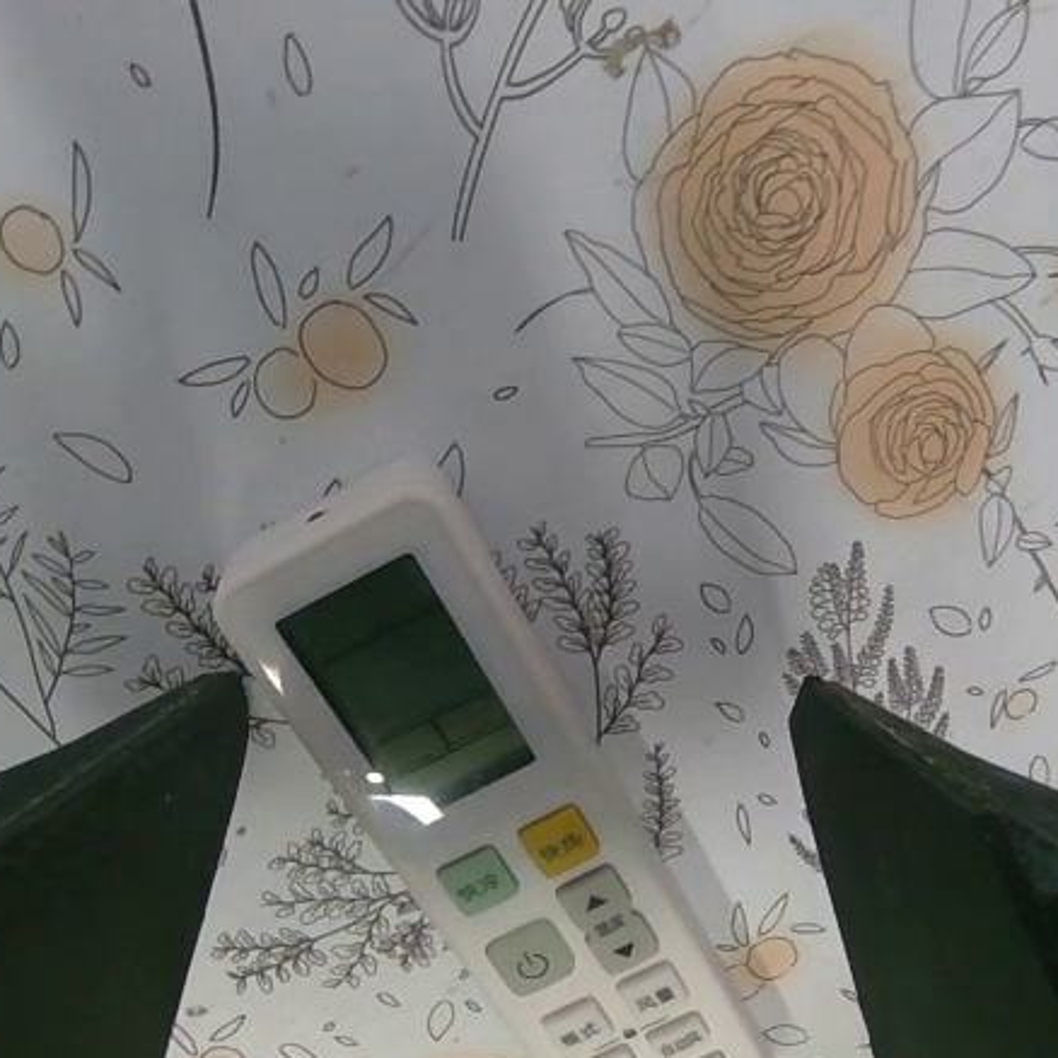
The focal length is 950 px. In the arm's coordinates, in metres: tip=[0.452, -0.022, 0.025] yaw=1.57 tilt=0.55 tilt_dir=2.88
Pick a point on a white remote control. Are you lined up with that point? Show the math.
White remote control: pixel (370, 609)
Spot straight below the gripper: (518, 702)
Gap right in the image ~ -0.022 m
Gap up in the image ~ 0.021 m
Image right, in the arm's axes = (cos(yaw), sin(yaw)) = (cos(1.57), sin(1.57)) = (0.001, 1.000)
Image up, in the arm's axes = (-sin(yaw), cos(yaw)) = (-1.000, 0.001)
Move = gap right * image right + gap up * image up = -0.022 * (0.001, 1.000) + 0.021 * (-1.000, 0.001) = (-0.021, -0.022) m
Target = tip + move = (0.452, -0.022) + (-0.021, -0.022) = (0.431, -0.044) m
Distance to move = sqrt((-0.021)**2 + (-0.022)**2) = 0.030 m
Lined up (within 0.02 m)? 0.030 >= 0.02, so no
